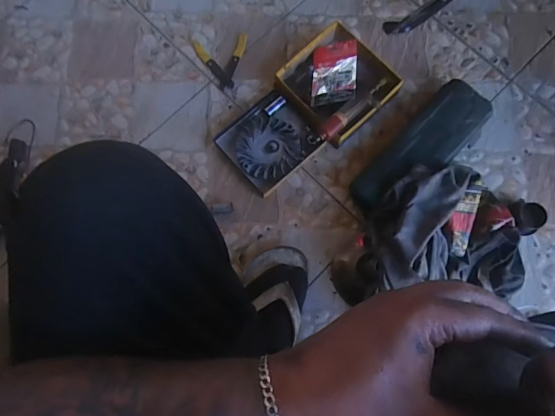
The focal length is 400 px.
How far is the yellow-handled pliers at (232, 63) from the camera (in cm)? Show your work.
Edge pixels: (193, 41), (232, 87)
Real size across the line of sight ≈ 11.9 cm
Apparent size = √((232 - 193)² + (87 - 41)²) = 60 px
Distance = focal length · real size / apparent size = 400 · 11.9 / 60 = 79.3 cm
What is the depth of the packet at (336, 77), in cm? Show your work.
Edge pixels: (335, 42), (333, 103)
Real size across the line of sight ≈ 11.0 cm
Apparent size = √((335 - 333)² + (103 - 42)²) = 61 px
Distance = focal length · real size / apparent size = 400 · 11.0 / 61 = 72.1 cm
